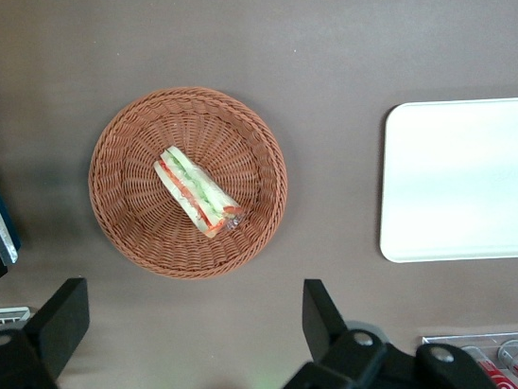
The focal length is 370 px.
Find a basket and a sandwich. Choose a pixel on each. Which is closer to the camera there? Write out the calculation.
Basket: pixel (129, 210), depth ~ 59.1 cm
Sandwich: pixel (198, 192), depth ~ 50.0 cm
Compare the depths: 50.0 < 59.1
Closer to the camera: sandwich
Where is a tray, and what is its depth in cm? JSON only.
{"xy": [455, 181], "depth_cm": 59.0}
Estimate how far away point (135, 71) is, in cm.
55.7
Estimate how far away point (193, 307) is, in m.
0.644
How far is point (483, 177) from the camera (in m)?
0.589
